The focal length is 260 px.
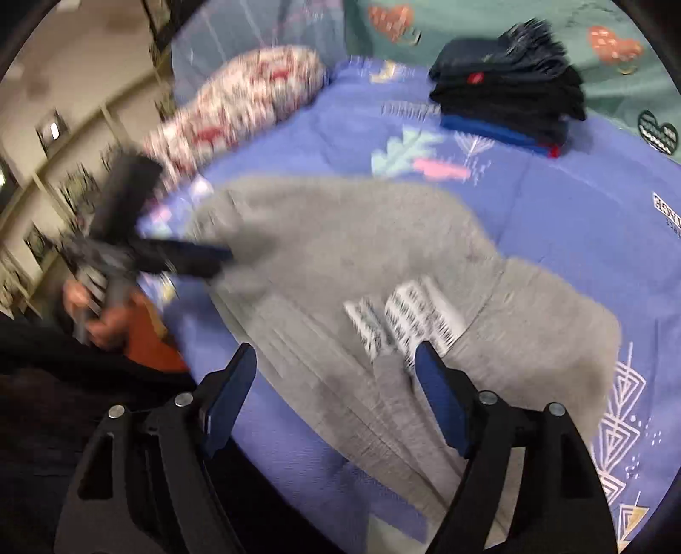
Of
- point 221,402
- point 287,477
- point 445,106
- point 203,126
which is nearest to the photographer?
point 221,402

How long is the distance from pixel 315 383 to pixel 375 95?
0.624m

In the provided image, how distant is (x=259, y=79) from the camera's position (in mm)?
565

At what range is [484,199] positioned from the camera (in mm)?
283

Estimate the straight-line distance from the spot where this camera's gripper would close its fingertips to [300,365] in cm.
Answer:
6.4

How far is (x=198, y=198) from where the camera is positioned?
477 mm

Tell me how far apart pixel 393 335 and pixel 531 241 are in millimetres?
196

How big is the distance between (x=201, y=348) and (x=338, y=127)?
48.8 centimetres

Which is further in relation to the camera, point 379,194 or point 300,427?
point 379,194

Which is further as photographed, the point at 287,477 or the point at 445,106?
the point at 445,106

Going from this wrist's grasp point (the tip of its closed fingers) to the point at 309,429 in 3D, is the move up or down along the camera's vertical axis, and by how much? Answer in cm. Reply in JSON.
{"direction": "down", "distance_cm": 6.5}

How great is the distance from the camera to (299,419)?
16.2 cm

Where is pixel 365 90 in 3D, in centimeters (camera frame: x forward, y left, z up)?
(54.0, -7.2, 47.7)

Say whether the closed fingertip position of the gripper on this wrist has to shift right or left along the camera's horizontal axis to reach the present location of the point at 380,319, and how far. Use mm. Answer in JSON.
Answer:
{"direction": "right", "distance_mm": 32}

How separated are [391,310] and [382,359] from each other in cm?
4.0

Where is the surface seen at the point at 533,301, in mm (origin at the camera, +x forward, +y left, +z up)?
(167, -158, -19)

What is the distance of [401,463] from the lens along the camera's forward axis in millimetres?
128

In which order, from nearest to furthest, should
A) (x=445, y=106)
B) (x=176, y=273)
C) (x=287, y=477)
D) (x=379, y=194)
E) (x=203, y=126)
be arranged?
(x=287, y=477) → (x=176, y=273) → (x=379, y=194) → (x=445, y=106) → (x=203, y=126)

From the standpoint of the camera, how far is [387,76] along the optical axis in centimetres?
54.7

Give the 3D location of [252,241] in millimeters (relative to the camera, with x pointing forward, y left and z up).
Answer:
(301, 102, 44)

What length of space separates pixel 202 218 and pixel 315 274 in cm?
21.7

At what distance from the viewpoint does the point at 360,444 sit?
14.1 cm

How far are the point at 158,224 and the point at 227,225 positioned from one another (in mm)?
257

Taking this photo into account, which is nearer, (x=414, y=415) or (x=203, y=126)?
(x=414, y=415)

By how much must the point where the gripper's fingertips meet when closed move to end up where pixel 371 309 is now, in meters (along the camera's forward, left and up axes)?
(0.071, -0.026, 0.013)

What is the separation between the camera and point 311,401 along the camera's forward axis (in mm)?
163

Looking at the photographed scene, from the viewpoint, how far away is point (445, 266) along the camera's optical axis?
8.08 inches
